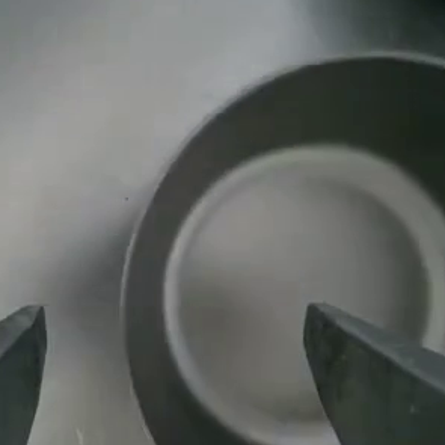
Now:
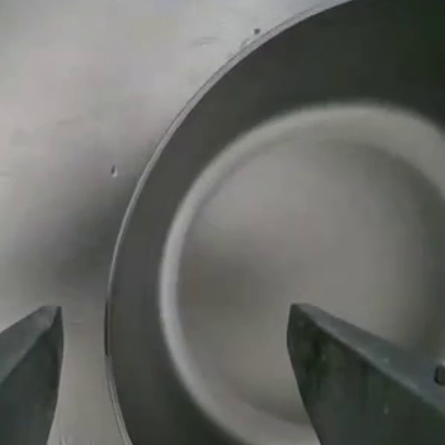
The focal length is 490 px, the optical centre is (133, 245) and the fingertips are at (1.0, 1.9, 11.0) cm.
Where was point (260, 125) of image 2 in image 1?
[244, 164]
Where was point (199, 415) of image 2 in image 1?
[208, 417]
